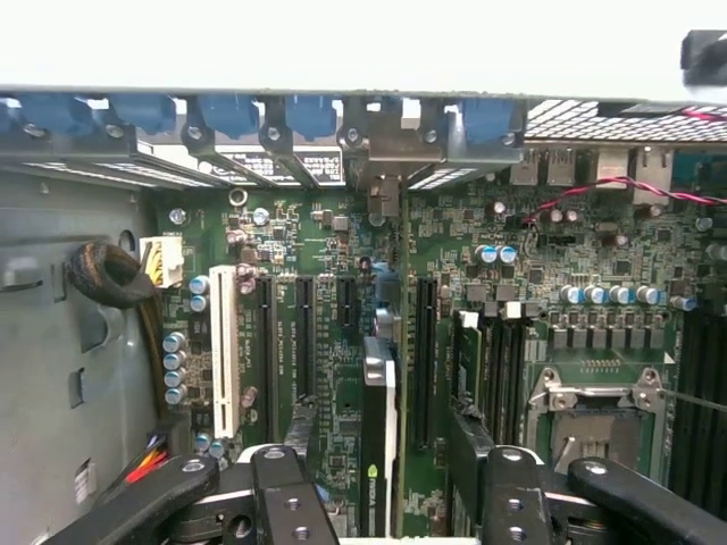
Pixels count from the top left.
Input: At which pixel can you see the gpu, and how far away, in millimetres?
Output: (377, 453), 167 mm
